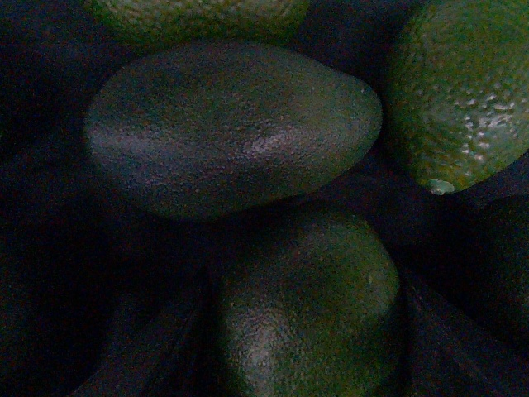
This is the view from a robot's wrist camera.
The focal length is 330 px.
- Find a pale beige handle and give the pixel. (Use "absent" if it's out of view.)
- absent
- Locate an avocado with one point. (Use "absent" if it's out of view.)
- (232, 127)
